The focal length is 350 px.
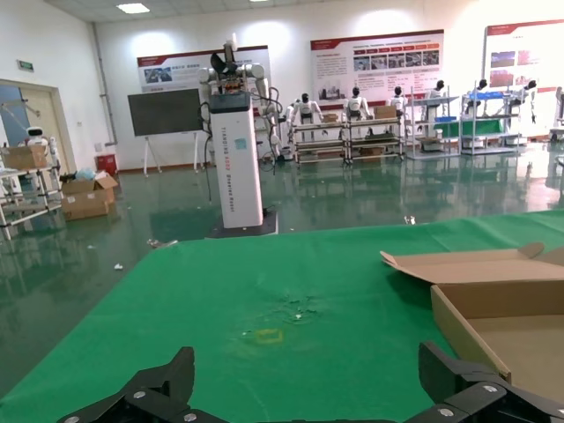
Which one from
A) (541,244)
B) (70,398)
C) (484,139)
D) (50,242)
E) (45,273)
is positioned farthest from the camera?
(484,139)

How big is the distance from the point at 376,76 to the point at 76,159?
5.72 metres

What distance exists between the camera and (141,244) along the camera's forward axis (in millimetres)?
3239

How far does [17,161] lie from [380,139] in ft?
17.44

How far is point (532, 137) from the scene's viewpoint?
627.1 centimetres

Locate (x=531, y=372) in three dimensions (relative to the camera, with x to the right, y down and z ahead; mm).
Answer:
(296, 191, 402)

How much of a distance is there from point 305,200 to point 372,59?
384.9cm

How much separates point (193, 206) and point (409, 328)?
403.5 cm

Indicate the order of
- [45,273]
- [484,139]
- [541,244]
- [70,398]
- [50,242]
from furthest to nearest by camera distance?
1. [484,139]
2. [50,242]
3. [45,273]
4. [541,244]
5. [70,398]

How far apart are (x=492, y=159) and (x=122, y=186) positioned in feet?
19.16

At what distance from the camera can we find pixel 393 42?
6.32 m

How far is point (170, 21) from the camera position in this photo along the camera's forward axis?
6390mm

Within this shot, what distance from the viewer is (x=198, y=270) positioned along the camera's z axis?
0.76 meters

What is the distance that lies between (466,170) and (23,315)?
5058 millimetres

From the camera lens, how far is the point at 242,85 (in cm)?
289.1

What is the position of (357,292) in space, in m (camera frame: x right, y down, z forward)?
(0.138, 0.146, 0.614)

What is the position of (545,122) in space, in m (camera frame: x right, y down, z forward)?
(4.894, -1.612, 6.280)

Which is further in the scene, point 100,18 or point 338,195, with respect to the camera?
point 100,18

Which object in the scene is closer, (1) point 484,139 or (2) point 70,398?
(2) point 70,398

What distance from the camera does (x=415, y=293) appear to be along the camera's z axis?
59.6 centimetres

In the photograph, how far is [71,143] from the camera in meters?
6.08

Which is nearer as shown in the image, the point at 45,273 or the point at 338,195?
the point at 45,273

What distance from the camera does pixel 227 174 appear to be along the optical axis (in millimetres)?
2893
